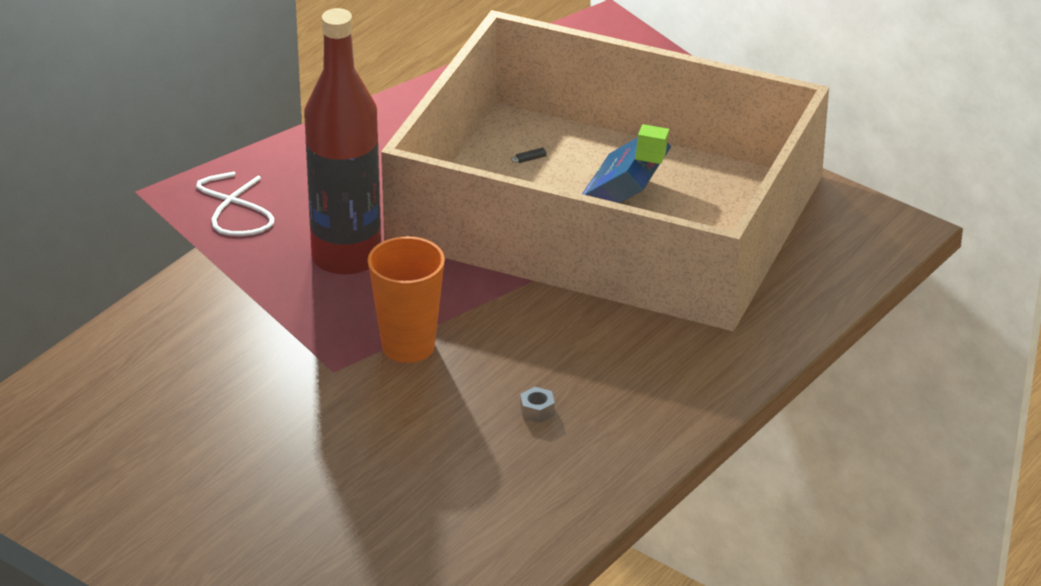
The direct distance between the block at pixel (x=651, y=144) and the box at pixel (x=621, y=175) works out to 5 centimeters.
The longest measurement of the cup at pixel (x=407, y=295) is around 13 centimeters.
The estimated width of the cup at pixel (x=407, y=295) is 7 centimeters.
